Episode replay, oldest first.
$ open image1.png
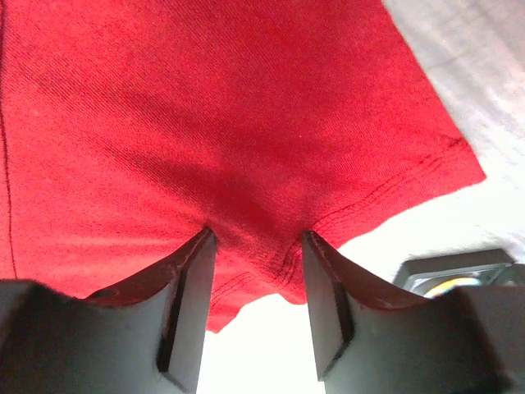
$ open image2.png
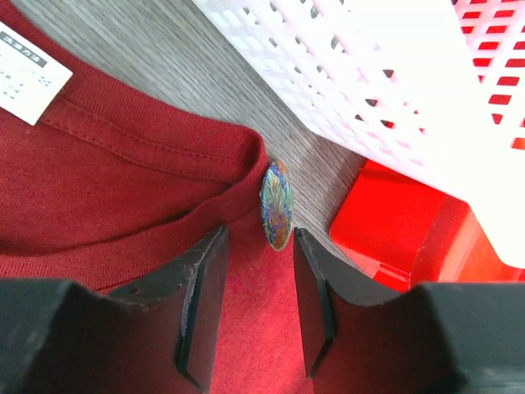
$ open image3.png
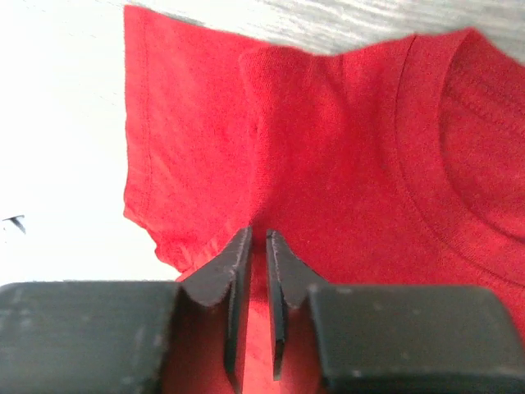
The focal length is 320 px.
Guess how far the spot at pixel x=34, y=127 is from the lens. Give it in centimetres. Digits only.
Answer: 38.7
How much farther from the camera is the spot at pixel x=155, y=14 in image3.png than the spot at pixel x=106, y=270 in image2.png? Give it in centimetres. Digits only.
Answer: 11.6
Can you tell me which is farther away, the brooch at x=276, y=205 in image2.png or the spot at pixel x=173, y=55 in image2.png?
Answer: brooch at x=276, y=205 in image2.png
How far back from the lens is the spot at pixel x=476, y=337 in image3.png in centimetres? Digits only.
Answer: 3.1
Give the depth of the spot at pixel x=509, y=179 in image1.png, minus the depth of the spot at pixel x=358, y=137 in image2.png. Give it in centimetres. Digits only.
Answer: 3.5
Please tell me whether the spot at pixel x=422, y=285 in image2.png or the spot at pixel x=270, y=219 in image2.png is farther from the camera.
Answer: spot at pixel x=270, y=219 in image2.png
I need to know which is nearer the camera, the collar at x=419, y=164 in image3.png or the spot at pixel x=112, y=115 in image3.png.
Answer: collar at x=419, y=164 in image3.png
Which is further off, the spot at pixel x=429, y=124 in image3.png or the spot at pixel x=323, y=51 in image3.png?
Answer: spot at pixel x=323, y=51 in image3.png
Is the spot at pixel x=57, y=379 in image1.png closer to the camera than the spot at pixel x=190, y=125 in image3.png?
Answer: Yes
